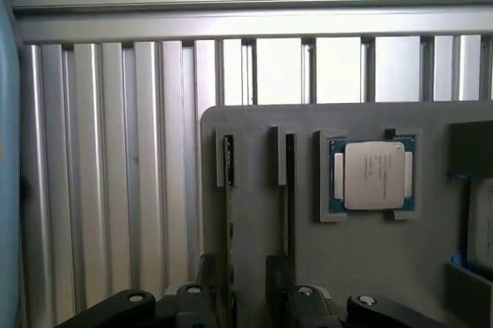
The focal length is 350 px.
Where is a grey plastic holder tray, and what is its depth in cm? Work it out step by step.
Location: (369, 252)
Endpoints: (204, 232), (462, 226)
Span in the image = sqrt((462 - 204)^2 + (232 - 226)^2) = 258 px
Real span ≈ 17.3 cm
Distance = focal length * real span / span in the image = 350 * 17.3 / 258 = 23.5 cm
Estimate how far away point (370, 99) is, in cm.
23.2
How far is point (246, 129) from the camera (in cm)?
22.4
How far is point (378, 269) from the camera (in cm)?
22.9
